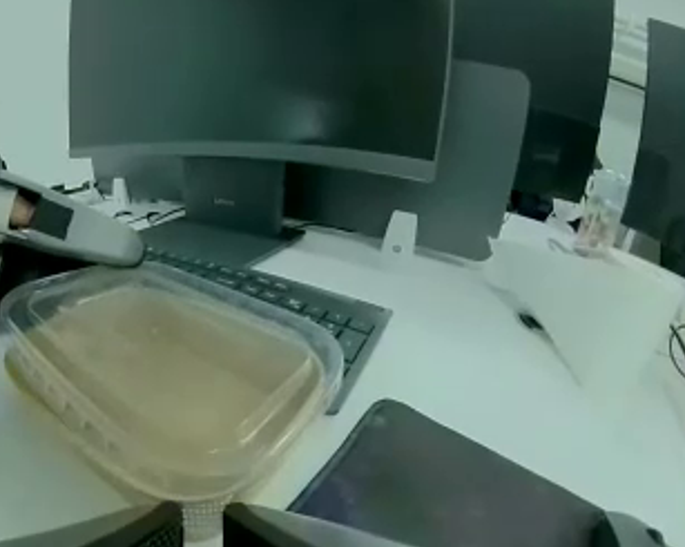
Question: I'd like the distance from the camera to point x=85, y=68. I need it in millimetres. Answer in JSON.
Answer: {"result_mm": 385}

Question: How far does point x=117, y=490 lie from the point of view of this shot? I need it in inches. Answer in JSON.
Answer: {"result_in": 4.5}

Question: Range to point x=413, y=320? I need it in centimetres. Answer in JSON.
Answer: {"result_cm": 32.7}

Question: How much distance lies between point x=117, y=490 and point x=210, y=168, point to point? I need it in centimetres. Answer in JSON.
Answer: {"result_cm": 43.5}

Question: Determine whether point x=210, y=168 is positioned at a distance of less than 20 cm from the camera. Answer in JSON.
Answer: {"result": false}

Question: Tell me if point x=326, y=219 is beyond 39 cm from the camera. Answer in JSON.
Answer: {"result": true}

